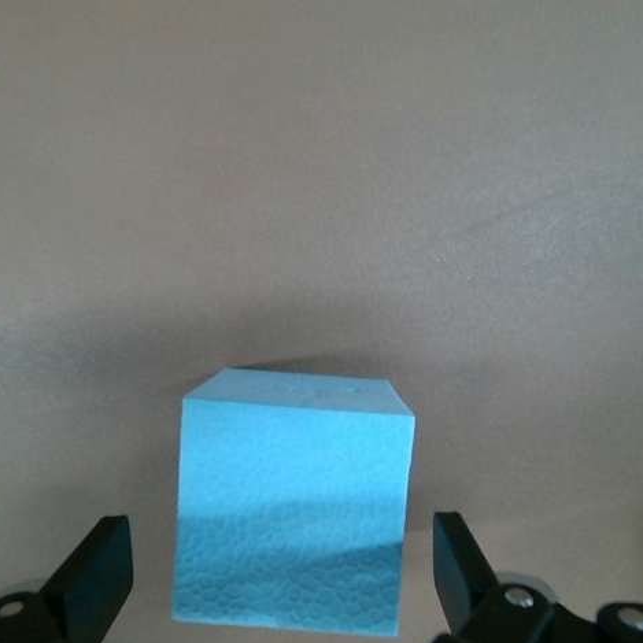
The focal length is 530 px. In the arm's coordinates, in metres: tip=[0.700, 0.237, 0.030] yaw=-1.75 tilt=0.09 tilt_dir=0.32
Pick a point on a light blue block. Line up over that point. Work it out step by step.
Light blue block: pixel (296, 459)
Going straight down, the gripper lands at: (282, 524)
Offset right in the image ≈ 0.007 m
Offset up in the image ≈ 0.028 m
Image right, in the arm's axes = (cos(yaw), sin(yaw)) = (cos(-1.75), sin(-1.75)) = (-0.178, -0.984)
Image up, in the arm's axes = (-sin(yaw), cos(yaw)) = (0.984, -0.178)
Move = offset right × image right + offset up × image up = 0.007 × (-0.178, -0.984) + 0.028 × (0.984, -0.178) = (0.026, -0.012) m
Target = tip + move = (0.700, 0.237) + (0.026, -0.012) = (0.726, 0.225) m
Length of the move = √(0.026² + (-0.012)²) = 0.029 m
Already lined up (within 0.02 m)? 0.029 ≥ 0.02, so no
